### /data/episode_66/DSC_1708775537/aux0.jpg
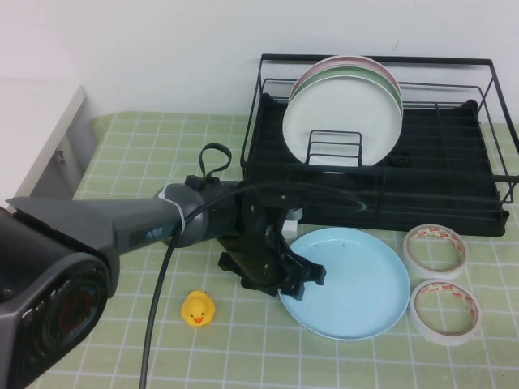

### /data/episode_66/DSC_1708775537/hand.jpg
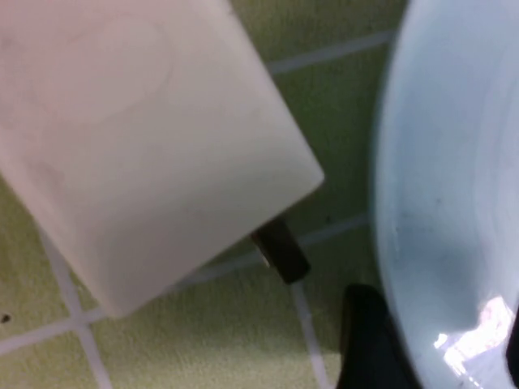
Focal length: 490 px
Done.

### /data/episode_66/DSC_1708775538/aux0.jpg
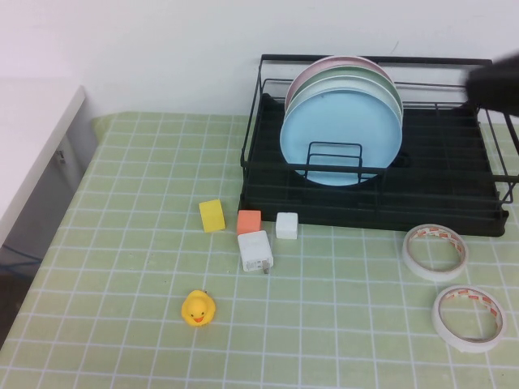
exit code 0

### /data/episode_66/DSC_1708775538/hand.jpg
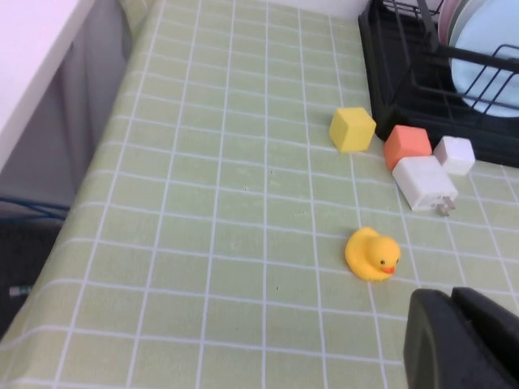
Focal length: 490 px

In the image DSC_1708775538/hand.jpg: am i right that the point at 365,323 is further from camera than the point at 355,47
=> No.
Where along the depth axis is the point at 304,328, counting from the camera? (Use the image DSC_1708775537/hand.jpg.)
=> Approximately 5 in.
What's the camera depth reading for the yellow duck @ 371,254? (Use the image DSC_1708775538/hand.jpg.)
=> It's roughly 17 in from the lens.
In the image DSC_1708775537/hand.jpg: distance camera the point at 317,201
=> That's 5 in.
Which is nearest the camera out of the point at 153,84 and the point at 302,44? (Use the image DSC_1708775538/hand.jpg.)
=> It's the point at 153,84.
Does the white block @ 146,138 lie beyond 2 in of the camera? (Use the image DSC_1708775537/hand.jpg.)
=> Yes.
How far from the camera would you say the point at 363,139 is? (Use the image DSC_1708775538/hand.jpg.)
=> Somewhere near 21 in.
